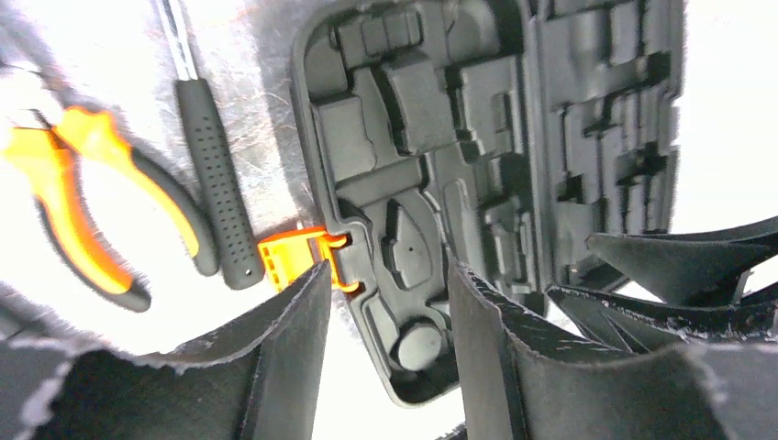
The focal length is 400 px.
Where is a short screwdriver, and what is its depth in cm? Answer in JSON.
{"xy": [241, 266], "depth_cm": 20.8}
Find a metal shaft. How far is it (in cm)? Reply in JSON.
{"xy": [171, 25], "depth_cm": 17.8}
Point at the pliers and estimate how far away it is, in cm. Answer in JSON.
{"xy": [55, 132], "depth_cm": 15.9}
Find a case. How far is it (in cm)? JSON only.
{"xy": [484, 105], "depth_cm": 23.8}
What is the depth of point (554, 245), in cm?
29.8
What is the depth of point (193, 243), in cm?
19.3
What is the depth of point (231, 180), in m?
0.196
